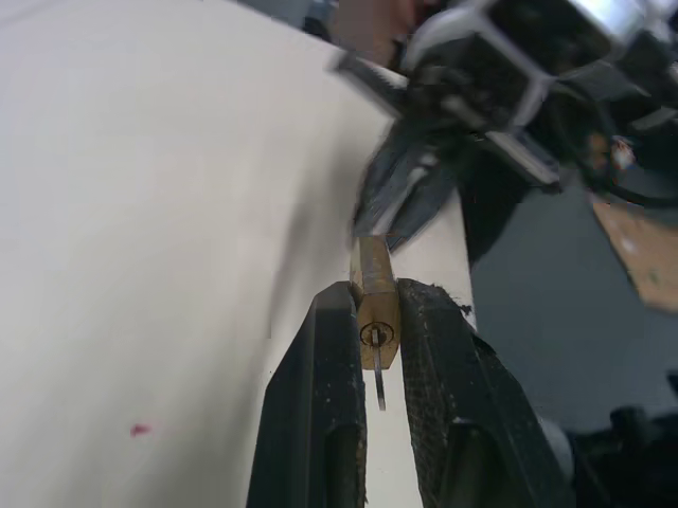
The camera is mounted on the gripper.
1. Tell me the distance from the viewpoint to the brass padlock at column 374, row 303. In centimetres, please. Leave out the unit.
9.3
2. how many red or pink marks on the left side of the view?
One
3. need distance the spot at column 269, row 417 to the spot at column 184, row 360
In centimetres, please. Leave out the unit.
13.4
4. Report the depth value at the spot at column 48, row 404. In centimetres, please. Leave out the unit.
14.9
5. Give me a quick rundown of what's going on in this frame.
The gripper's dark jaws are closed on a small brass-coloured block that has a round fitting on its near end with a thin metal piece sticking out. A second, blurry robot gripper is right at the block's far end. The background to the right is cluttered and out of focus.
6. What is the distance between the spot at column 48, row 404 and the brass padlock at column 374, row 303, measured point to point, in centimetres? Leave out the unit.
13.4
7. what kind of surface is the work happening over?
A plain white tabletop
